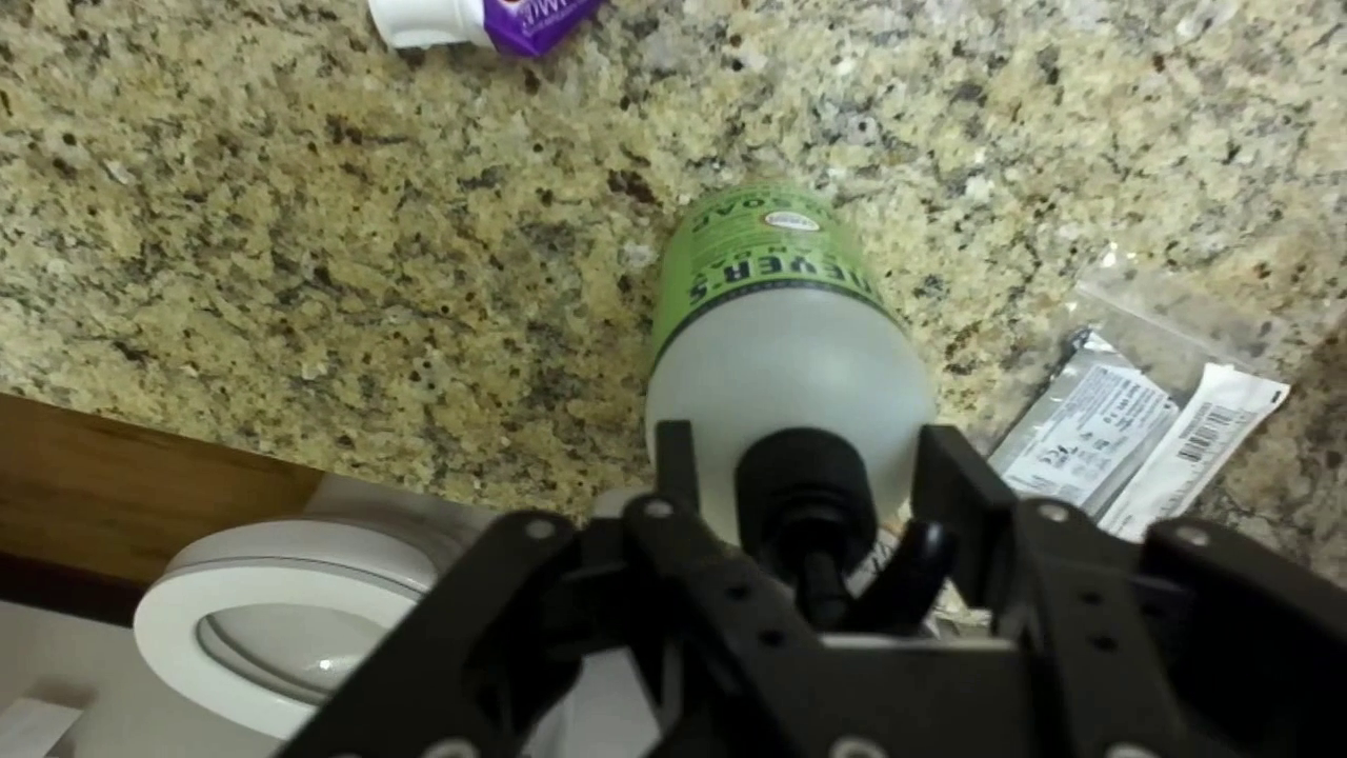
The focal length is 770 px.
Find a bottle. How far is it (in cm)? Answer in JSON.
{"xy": [787, 370], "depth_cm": 16.1}
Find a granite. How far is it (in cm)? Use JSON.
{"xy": [334, 230], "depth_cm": 27.6}
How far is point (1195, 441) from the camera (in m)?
0.30
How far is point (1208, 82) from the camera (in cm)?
24.2
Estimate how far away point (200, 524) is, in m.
1.47
